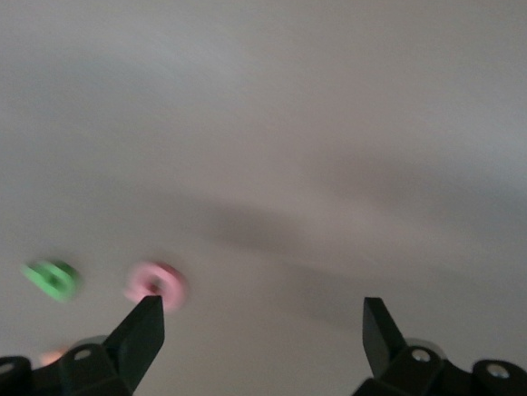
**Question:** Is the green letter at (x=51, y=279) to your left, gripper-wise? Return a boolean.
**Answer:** True

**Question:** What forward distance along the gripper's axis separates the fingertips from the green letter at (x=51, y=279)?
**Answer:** 9.1 centimeters forward.

